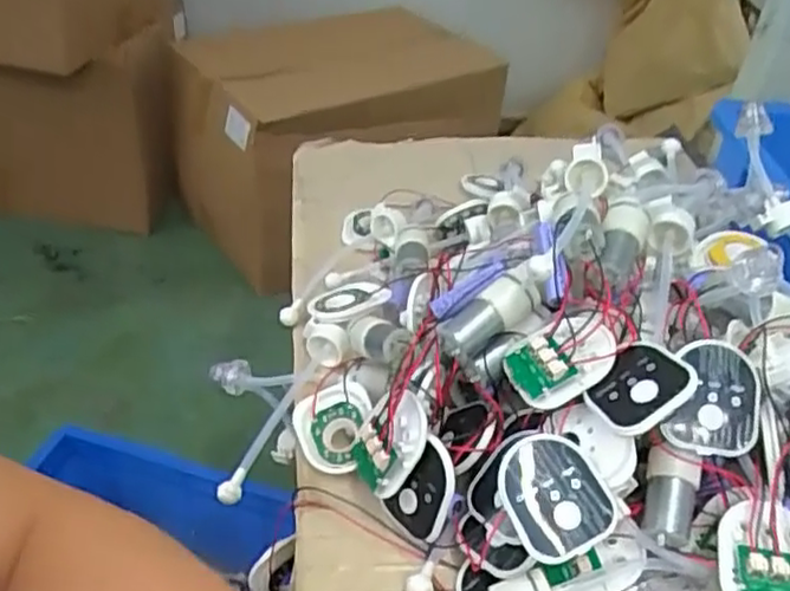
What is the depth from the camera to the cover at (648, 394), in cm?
38.1
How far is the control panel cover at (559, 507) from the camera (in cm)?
37.8
